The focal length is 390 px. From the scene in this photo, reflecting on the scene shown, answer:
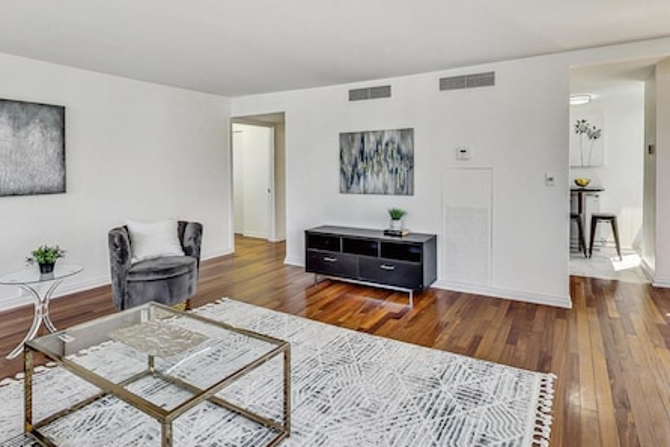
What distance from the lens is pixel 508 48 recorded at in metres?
3.33

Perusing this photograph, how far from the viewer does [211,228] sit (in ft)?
19.5

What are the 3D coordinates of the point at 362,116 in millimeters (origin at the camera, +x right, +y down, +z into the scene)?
(364, -1338, 4754)

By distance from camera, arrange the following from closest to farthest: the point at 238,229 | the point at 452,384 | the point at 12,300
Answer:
1. the point at 452,384
2. the point at 12,300
3. the point at 238,229

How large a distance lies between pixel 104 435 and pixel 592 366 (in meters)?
2.88

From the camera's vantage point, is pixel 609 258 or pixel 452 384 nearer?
pixel 452 384

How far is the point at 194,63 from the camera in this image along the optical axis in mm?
4101

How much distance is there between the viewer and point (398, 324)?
3.34 metres

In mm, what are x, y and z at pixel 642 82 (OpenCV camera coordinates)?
(3907, -1796, 4469)

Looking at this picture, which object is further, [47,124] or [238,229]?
[238,229]

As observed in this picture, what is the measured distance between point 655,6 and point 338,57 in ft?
8.37

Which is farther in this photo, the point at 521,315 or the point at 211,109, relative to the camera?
the point at 211,109

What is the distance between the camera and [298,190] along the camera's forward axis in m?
5.43

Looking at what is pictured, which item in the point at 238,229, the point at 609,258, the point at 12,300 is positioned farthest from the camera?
the point at 238,229

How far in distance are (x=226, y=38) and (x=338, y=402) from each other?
2917 millimetres

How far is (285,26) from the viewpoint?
2.97 meters

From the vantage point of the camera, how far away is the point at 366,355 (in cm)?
275

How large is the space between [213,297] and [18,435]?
6.89 ft

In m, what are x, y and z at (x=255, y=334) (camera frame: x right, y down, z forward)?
(-0.41, 0.59, 2.13)

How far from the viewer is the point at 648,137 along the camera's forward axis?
426 centimetres

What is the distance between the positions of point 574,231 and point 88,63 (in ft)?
21.9

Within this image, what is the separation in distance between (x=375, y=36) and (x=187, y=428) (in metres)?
2.98

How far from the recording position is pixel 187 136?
550cm
